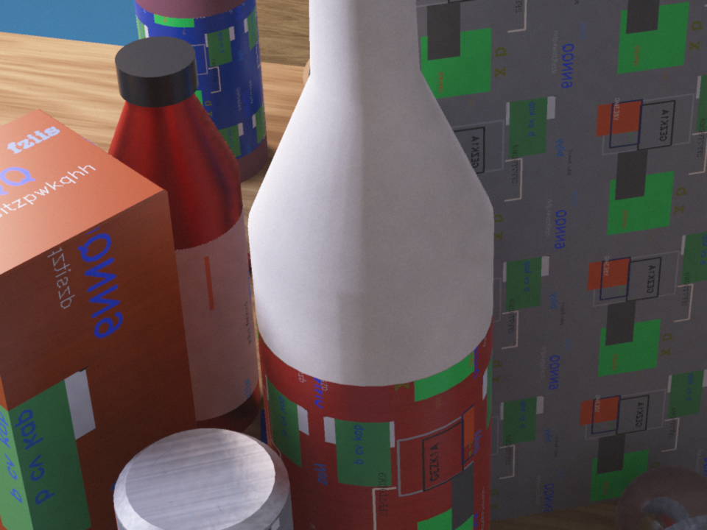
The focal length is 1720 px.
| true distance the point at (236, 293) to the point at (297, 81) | 291 millimetres |
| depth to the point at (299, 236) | 504 millimetres |
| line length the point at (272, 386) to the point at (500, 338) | 111 millimetres |
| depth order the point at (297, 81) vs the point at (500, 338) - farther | the point at (297, 81) |
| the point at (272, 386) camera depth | 548 millimetres |
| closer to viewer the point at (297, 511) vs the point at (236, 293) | the point at (297, 511) |
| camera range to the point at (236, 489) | 512 millimetres |
